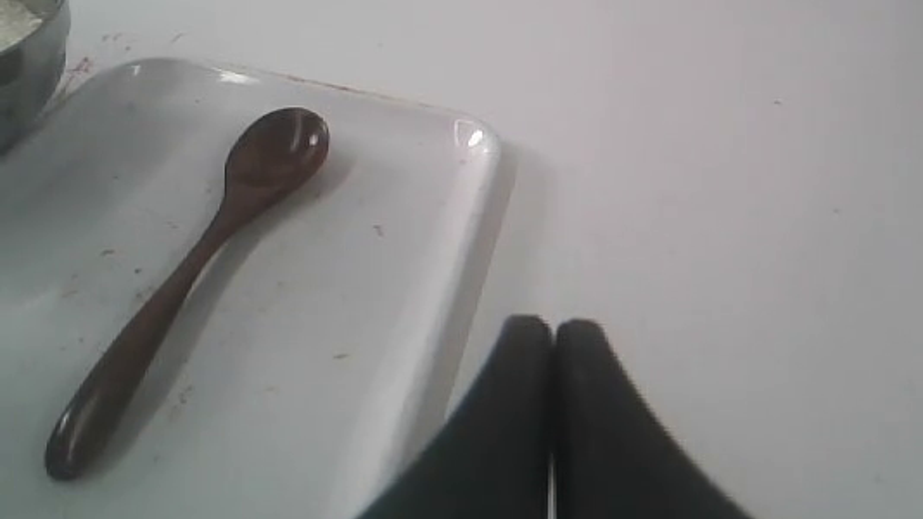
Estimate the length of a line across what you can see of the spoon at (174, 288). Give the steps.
Physical size: about 17.3 cm
Edge pixels: (45, 456), (310, 113)
Size in the image = sqrt((310 - 45)^2 + (456 - 113)^2) = 433 px
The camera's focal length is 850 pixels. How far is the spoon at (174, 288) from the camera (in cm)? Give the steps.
Distance = focal length * physical size / size in the image = 850 * 17.3 / 433 = 34.0 cm
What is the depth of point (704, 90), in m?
0.506
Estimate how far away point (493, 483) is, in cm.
7.6
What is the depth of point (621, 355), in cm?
33.2
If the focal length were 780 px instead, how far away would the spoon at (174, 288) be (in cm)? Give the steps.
Distance = focal length * physical size / size in the image = 780 * 17.3 / 433 = 31.2 cm
